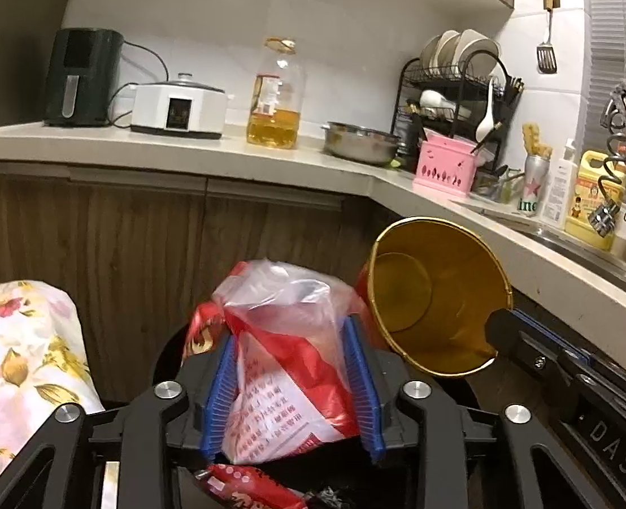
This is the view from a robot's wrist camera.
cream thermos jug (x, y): not in view
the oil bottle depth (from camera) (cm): 92
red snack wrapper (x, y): (x=264, y=498)
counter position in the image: (x=196, y=147)
